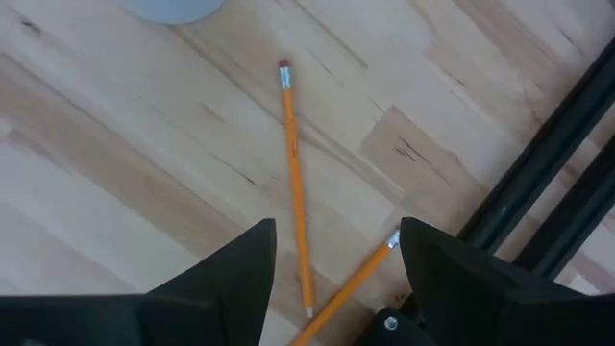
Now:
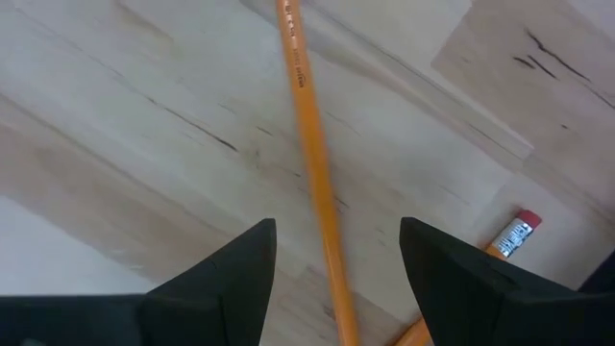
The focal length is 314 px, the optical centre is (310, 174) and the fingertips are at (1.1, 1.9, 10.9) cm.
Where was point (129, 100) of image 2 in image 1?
[202, 155]
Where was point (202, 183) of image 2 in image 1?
[236, 201]
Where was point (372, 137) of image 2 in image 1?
[327, 184]
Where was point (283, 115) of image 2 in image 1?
[283, 170]
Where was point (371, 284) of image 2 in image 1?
[322, 263]
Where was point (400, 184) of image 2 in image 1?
[340, 208]
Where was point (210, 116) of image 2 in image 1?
[246, 167]
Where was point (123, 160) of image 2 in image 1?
[193, 187]
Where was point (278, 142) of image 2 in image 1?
[279, 183]
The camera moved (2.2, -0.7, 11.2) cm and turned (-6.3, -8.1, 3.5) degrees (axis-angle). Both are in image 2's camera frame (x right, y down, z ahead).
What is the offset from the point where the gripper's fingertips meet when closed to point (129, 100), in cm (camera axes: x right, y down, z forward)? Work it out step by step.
Match in image 1: (202, 155)
Lens distortion: small
Without the rotation = (202, 155) rotated by (6.3, 8.1, -3.5) degrees = (247, 126)
Parallax in x = 247 − 129 = 118 px
Pixels from centre = 247 − 310 = -63 px
Depth = (focal length × move right − pixels from centre × move ahead) / parallax = (314 × 2.2 − (-63) × 11.2) / 118 = (690.8 − (-705.6)) / 118 = 1396.4 / 118 = 11.8 cm
Right of the camera = (x − centre x) × depth / focal length = (129 − 310) × 11.8 / 314 = -6.8 cm
Down from the camera = (y − centre y) × depth / focal length = (100 − 174) × 11.8 / 314 = -2.8 cm
Offset = (right, down, depth) − fingertips = (-6.8, -2.8, 11.8) − (1.1, 1.9, 10.9) = (-7.9, -4.7, 0.9) cm
Would the fingertips close on that exact spot? no
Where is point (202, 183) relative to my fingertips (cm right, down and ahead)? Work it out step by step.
Match in image 1: (236, 201)
Lens distortion: small
Without the rotation = (236, 201) rotated by (6.3, 8.1, -3.5) degrees = (283, 169)
Parallax in x = 283 − 202 = 81 px
Pixels from centre = 283 − 310 = -27 px
Depth = (focal length × move right − pixels from centre × move ahead) / parallax = (314 × 2.2 − (-27) × 11.2) / 81 = (690.8 − (-302.4)) / 81 = 993.2 / 81 = 12.3 cm
Right of the camera = (x − centre x) × depth / focal length = (202 − 310) × 12.3 / 314 = -4.2 cm
Down from the camera = (y − centre y) × depth / focal length = (183 − 174) × 12.3 / 314 = 0.4 cm
Offset = (right, down, depth) − fingertips = (-4.2, 0.4, 12.3) − (1.1, 1.9, 10.9) = (-5.3, -1.5, 1.4) cm
Would the fingertips close on that exact spot? no
